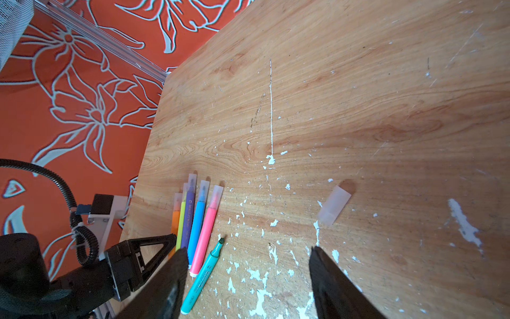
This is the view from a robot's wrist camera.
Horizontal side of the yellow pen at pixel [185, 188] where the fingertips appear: right
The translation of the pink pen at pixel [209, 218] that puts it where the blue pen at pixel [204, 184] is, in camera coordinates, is 0.7 inches to the left, 1.8 inches up and 1.5 inches forward.
